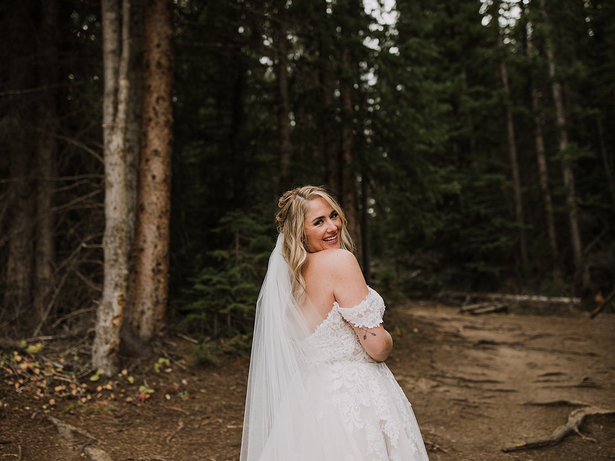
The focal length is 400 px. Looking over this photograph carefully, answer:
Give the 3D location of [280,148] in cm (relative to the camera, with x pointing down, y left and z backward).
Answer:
(-171, 57, -840)

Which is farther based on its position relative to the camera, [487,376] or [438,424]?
[487,376]

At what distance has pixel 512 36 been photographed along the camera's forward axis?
16.3m

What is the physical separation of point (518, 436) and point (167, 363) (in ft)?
14.8

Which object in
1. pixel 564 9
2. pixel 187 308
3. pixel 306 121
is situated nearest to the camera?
pixel 187 308

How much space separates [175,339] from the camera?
647 centimetres

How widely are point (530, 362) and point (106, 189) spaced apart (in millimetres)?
7889

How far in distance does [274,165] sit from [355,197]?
2.25 meters

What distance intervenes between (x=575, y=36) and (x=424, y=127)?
15123 millimetres

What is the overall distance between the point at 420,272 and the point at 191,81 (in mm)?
13797

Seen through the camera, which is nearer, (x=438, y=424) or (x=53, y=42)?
(x=438, y=424)

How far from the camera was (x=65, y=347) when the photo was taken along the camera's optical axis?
5509 mm

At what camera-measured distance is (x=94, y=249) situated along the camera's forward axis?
7.31 m

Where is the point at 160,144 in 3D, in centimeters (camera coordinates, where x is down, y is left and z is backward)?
(-127, 216, -589)

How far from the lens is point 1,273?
22.2ft

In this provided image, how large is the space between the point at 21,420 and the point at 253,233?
4.13m

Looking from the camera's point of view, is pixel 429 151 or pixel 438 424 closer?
pixel 438 424

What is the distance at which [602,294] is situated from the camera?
14.2 meters

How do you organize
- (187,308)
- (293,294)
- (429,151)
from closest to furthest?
(293,294)
(187,308)
(429,151)

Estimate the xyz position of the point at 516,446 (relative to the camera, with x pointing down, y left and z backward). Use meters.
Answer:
(2.30, -2.22, -4.35)

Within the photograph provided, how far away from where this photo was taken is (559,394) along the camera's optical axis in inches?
232

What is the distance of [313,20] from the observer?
7750mm

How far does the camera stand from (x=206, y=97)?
406 inches
